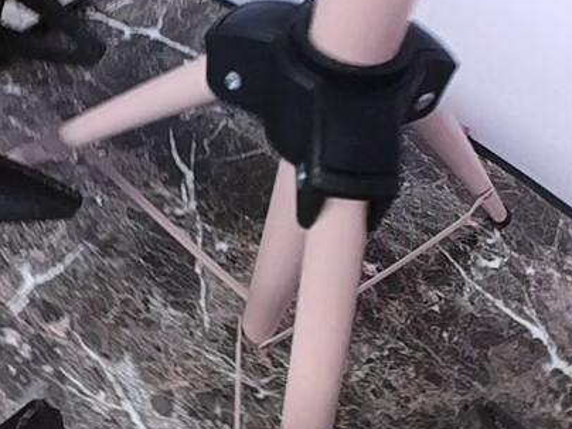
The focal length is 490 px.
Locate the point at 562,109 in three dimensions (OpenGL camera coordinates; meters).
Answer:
(0.249, 0.090, -0.380)

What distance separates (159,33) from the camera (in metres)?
0.448

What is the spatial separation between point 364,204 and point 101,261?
266 mm

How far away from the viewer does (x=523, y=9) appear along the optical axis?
0.344 meters

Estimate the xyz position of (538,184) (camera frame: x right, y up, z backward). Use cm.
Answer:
(25.4, 2.7, -44.3)

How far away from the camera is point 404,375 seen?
312 millimetres

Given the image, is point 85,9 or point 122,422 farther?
point 85,9

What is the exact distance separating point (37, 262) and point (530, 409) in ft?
1.217

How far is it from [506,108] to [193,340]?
0.340 metres

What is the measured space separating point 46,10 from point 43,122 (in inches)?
8.03

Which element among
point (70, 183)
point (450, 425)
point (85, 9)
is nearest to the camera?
point (450, 425)

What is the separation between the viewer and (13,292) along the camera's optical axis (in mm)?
294

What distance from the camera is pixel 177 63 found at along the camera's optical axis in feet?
1.409

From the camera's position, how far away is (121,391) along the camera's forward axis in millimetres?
276

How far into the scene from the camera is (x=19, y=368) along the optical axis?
0.269m

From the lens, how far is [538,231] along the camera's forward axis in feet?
1.299

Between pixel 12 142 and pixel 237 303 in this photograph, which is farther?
pixel 12 142

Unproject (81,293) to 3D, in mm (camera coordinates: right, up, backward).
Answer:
(-137, -55, -304)

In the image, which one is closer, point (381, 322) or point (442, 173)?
point (381, 322)

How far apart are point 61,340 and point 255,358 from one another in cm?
12.7

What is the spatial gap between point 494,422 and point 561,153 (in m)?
0.404

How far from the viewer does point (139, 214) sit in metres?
0.343

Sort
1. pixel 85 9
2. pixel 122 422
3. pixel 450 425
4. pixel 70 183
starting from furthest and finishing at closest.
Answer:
pixel 85 9 → pixel 70 183 → pixel 450 425 → pixel 122 422
